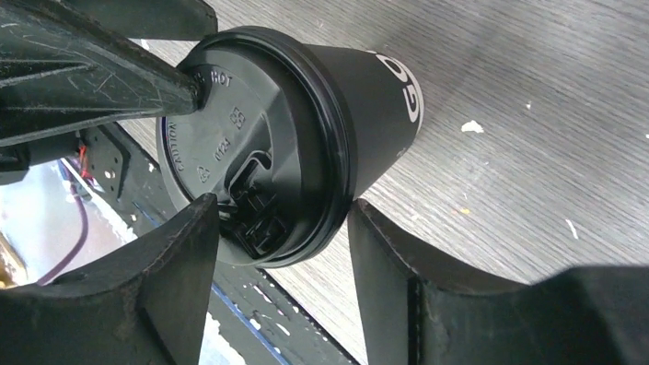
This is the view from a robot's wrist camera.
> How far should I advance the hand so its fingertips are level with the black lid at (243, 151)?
Approximately 0.3 inches.
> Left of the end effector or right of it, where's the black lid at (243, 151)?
Left.
